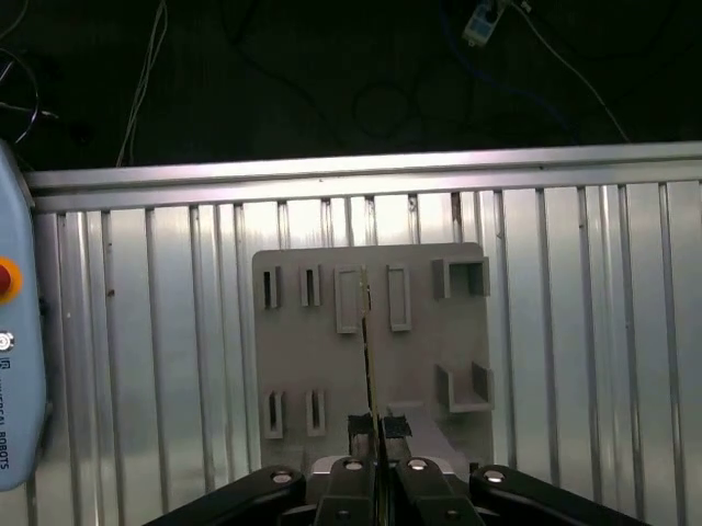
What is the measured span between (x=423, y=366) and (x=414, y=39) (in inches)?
44.29

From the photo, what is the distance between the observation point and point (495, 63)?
4.055 ft

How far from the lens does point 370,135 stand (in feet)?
4.00

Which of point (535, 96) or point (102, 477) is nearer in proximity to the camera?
point (102, 477)

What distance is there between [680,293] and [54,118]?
1.45m

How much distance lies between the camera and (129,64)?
1.21 meters

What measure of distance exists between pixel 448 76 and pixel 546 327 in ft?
3.38

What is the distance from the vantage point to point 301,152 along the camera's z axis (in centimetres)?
121.4

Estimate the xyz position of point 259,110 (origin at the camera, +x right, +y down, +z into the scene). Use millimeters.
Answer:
(-257, -445, 1214)

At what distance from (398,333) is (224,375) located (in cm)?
16.1

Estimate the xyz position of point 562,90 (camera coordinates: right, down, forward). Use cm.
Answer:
(61.2, -51.6, 124.4)

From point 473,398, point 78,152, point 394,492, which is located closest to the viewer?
point 394,492

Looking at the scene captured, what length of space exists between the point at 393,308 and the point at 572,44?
126.3cm

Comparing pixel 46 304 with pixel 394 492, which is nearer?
pixel 394 492

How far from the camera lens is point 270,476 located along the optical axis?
4.13 inches

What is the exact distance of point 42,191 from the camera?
387 millimetres

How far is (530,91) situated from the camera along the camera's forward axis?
1.24 meters

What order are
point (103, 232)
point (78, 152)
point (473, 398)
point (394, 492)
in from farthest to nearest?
point (78, 152) > point (103, 232) > point (473, 398) > point (394, 492)

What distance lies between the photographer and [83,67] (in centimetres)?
120.9

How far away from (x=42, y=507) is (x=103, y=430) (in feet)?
0.28

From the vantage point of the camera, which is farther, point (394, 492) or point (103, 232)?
point (103, 232)

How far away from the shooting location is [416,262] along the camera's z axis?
1.271ft

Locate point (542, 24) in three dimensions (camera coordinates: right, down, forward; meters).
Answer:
(0.555, -0.707, 1.243)
